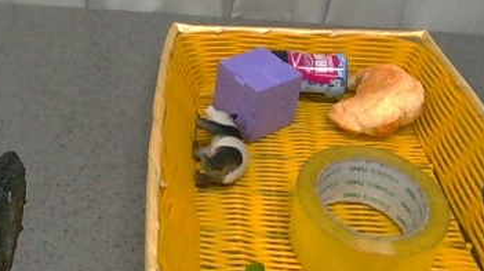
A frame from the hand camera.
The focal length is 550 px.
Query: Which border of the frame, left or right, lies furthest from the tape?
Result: left
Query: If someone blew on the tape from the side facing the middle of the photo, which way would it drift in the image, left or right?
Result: right
